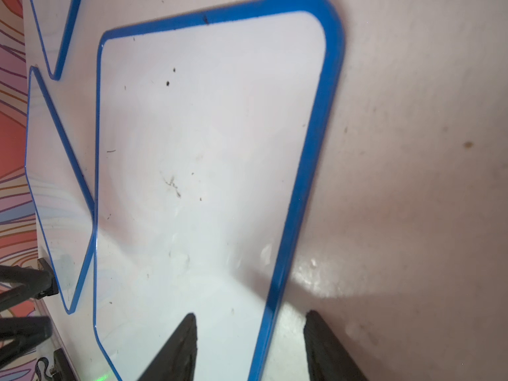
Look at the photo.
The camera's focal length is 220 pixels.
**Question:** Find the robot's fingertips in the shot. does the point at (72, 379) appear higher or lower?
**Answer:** Lower

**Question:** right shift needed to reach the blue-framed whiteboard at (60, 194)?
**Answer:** No

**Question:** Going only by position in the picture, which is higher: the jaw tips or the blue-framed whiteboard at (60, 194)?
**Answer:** The blue-framed whiteboard at (60, 194)

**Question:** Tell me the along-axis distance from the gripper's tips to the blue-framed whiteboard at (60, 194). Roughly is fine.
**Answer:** 22 cm

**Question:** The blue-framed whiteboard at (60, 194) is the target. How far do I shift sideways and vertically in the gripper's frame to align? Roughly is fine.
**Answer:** Left by 28 cm, then down by 5 cm

